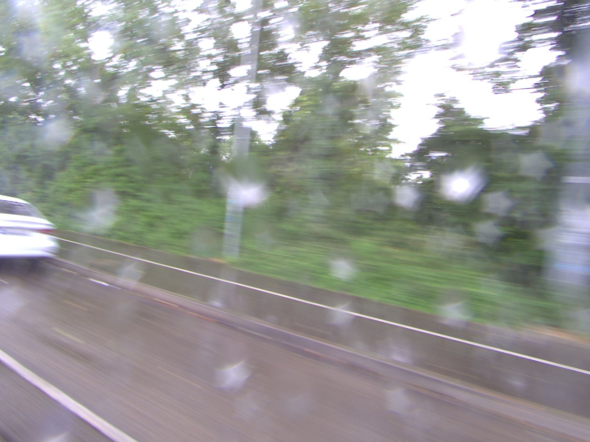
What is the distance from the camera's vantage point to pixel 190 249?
36.7 ft

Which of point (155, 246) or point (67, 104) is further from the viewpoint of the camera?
point (67, 104)

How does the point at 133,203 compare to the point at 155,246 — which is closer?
the point at 155,246

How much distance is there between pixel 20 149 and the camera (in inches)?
717

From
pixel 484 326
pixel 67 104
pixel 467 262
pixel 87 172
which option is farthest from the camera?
pixel 67 104

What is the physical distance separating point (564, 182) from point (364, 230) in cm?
513

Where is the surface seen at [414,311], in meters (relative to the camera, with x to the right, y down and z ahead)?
(2.43, 1.78, 7.33)

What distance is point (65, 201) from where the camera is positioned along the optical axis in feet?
50.1

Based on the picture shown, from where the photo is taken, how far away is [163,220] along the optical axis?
42.8ft

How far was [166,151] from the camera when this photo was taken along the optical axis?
16742 mm

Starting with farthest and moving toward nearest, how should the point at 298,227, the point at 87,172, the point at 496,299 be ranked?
the point at 87,172, the point at 298,227, the point at 496,299

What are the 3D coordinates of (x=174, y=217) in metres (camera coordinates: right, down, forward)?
(-4.21, -0.10, 12.77)

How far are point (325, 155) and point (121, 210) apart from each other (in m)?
7.59

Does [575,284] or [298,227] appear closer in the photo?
[575,284]

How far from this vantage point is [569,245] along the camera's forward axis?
7.09 meters

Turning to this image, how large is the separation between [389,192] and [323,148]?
4829mm

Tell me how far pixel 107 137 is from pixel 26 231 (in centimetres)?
1255

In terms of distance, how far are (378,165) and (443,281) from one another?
14612mm

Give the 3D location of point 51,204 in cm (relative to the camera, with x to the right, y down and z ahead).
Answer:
(-1002, -66, 1517)

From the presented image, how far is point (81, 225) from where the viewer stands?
46.5 ft

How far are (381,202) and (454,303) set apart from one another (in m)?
6.47

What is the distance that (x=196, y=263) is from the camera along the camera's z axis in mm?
11041

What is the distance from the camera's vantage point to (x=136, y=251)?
12.3 metres
